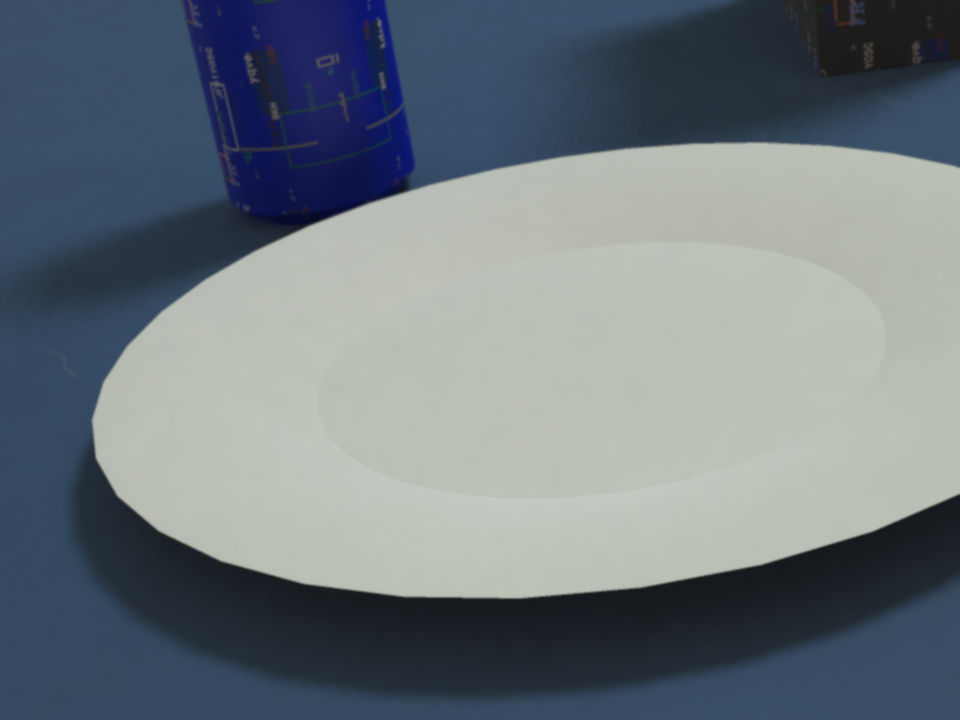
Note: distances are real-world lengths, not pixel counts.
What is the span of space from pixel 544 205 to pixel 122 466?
15.9 centimetres

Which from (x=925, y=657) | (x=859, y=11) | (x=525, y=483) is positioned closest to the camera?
(x=925, y=657)

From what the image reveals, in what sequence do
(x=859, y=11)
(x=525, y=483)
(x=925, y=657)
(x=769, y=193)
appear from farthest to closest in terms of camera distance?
(x=859, y=11)
(x=769, y=193)
(x=525, y=483)
(x=925, y=657)

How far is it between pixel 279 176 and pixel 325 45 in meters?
0.04

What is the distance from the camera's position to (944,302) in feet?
1.11

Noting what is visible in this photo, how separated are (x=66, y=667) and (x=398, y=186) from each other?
240 mm

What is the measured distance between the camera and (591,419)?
325 millimetres

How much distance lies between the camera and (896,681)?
24.0 cm

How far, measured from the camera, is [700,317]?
363 millimetres

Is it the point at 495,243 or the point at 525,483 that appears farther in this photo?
the point at 495,243

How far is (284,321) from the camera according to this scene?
386 mm

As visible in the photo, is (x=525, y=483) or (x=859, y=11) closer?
(x=525, y=483)

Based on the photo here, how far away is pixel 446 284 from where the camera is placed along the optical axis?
40.7cm

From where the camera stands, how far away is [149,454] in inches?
12.69

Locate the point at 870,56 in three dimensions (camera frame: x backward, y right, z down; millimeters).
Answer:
(-529, 134, -104)

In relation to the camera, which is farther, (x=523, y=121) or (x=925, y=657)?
(x=523, y=121)

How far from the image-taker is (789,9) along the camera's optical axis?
2.014ft

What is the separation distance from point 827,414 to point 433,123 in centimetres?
28.1

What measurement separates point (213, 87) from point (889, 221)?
0.21 meters

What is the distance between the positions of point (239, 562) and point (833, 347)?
5.56 inches

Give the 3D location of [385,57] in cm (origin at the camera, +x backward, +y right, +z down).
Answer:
(-47.2, -2.9, -9.3)

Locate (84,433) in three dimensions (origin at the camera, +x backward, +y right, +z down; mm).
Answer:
(-368, -95, 18)

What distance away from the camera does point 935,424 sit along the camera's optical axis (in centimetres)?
28.6
